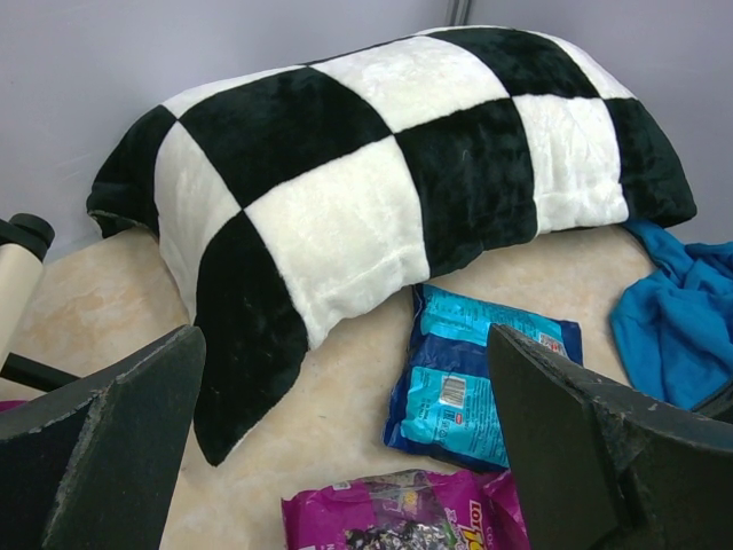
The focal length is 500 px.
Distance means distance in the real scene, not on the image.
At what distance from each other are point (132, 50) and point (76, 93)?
0.245ft

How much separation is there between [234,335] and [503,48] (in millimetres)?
426

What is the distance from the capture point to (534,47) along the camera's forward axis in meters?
0.576

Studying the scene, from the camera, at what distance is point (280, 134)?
43.5cm

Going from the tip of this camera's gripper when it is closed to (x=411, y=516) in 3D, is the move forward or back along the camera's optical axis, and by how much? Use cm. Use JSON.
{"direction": "forward", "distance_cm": 19.6}

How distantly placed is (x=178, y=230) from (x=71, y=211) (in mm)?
222

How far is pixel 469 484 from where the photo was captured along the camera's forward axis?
0.377 metres

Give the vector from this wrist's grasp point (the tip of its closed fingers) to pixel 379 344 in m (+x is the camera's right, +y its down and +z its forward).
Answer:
(0.020, 0.054, 0.373)

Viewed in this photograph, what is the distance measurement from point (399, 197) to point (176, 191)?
20.5cm

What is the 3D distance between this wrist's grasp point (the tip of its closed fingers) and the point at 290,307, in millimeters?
249

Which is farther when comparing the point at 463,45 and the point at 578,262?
the point at 578,262

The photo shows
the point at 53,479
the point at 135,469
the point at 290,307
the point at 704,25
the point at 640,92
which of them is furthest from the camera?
the point at 640,92

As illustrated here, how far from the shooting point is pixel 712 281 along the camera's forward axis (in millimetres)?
572

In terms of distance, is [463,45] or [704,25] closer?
[463,45]

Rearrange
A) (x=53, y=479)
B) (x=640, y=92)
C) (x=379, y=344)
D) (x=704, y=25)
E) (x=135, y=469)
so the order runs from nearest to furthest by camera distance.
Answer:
(x=53, y=479)
(x=135, y=469)
(x=379, y=344)
(x=704, y=25)
(x=640, y=92)

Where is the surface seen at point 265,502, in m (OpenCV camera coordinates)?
(-0.085, 0.190, 0.409)

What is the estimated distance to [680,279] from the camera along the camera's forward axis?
591mm

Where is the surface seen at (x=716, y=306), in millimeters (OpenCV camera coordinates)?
(385, 35, 557)

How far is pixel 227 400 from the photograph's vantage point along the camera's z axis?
0.375 m

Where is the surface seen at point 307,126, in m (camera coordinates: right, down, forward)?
(-0.053, -0.132, 0.440)

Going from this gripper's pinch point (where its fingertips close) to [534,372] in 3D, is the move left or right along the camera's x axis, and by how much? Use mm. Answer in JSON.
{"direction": "right", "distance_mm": 45}

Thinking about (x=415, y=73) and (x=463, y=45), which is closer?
(x=415, y=73)

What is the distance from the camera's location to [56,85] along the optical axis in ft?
1.594

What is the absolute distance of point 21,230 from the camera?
278 mm

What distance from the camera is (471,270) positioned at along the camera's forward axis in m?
0.603

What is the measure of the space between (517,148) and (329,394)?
12.09 inches

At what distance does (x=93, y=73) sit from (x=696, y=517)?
60.1cm
